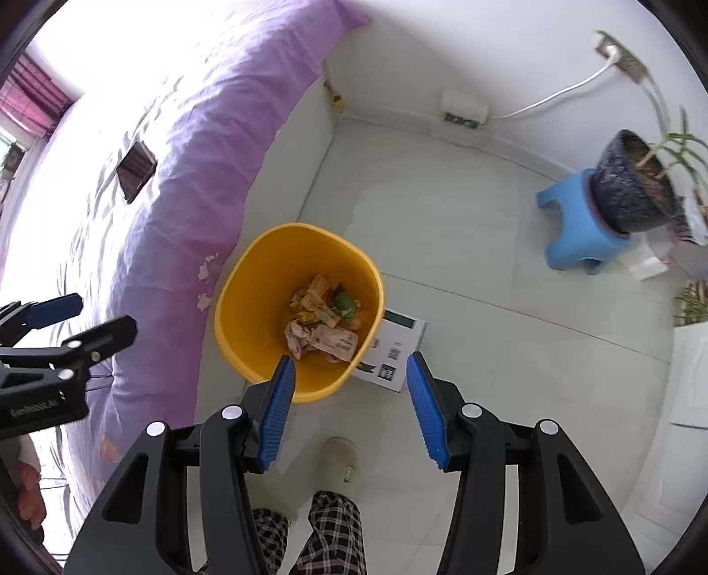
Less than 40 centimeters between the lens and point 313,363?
nope

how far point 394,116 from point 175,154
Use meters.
Around 0.729 meters, point to point.

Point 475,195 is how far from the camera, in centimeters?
Roughly 73.8 centimeters from the viewpoint.

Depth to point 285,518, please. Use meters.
That's 0.550 meters.

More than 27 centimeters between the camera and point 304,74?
yep

